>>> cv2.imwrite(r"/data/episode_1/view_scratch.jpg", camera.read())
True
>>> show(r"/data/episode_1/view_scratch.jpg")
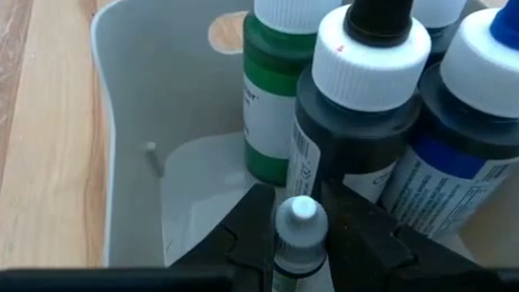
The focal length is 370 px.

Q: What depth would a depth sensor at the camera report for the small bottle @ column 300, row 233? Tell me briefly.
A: About 8.8 cm.
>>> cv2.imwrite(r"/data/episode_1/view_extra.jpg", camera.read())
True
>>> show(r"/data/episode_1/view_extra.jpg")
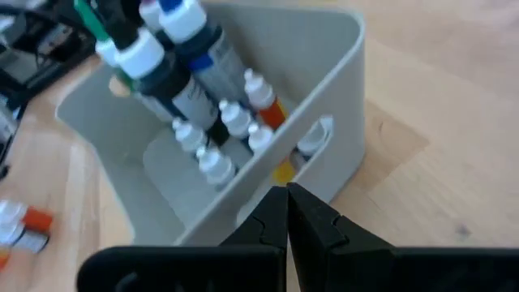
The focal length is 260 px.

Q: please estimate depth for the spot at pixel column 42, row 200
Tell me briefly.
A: 29.2 cm, roughly.
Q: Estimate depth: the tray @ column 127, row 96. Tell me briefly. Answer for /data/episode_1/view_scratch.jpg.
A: Estimated at 14.3 cm.
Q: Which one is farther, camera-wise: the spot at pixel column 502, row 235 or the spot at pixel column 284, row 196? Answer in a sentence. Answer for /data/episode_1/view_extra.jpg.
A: The spot at pixel column 502, row 235 is farther.
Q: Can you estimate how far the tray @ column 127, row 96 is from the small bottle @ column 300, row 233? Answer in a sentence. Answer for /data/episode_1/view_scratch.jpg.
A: It comes to 9.2 cm.
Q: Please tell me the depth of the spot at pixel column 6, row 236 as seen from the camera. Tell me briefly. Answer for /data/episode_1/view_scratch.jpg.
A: About 15.7 cm.
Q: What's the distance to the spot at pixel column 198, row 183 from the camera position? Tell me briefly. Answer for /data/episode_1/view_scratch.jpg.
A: About 17.4 cm.
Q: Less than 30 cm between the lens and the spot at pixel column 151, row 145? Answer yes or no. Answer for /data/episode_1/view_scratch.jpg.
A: Yes.
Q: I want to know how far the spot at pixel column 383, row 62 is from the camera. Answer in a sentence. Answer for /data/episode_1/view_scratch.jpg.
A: I'd say 7.7 cm.
